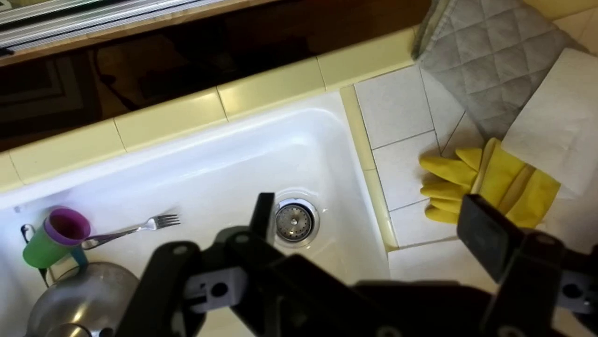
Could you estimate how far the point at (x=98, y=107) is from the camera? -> Approximately 49.7 in
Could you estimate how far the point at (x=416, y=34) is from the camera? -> Approximately 20.0 in
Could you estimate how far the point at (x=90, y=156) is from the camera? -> Approximately 19.3 in
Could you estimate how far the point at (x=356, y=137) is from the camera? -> Approximately 20.9 in
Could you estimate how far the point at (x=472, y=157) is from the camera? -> Approximately 20.2 in
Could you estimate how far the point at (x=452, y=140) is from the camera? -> Approximately 21.0 in
